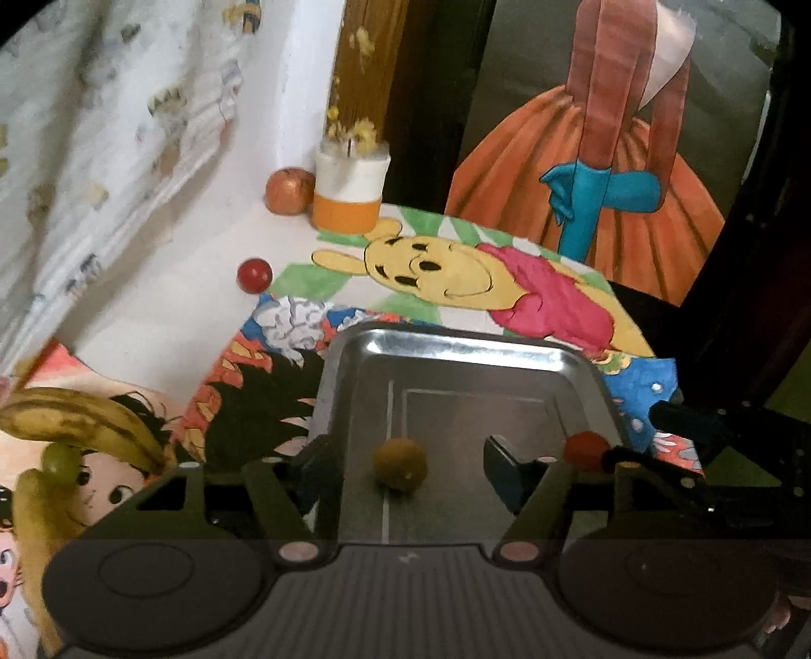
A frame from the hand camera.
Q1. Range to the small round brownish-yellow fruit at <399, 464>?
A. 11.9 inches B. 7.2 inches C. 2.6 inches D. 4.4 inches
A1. B. 7.2 inches

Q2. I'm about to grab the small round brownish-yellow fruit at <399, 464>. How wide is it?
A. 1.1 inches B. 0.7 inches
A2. A. 1.1 inches

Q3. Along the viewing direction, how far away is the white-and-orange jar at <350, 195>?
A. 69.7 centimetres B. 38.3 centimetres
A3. B. 38.3 centimetres

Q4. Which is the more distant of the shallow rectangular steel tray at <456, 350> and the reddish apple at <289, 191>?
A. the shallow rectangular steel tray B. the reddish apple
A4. B. the reddish apple

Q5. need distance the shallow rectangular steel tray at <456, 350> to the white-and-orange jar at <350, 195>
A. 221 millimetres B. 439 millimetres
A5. A. 221 millimetres

